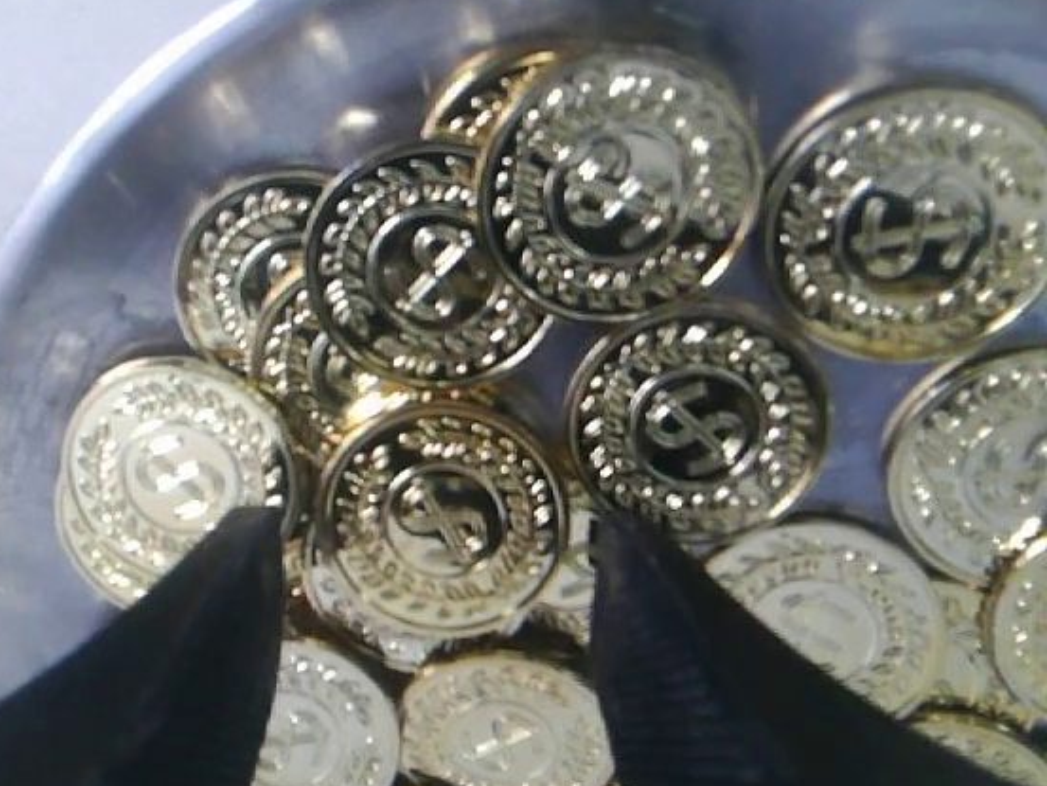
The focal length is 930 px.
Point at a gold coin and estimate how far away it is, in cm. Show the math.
Position in the image: (905, 228)
Endpoints: (905, 88), (905, 358)
Apparent span = 358 - 88 = 270 px
True span ≈ 3.2 cm
Distance = focal length · true span / apparent span = 930 · 3.2 / 270 = 11.0 cm
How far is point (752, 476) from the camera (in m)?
0.12
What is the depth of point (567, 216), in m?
0.11
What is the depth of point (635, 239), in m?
0.11
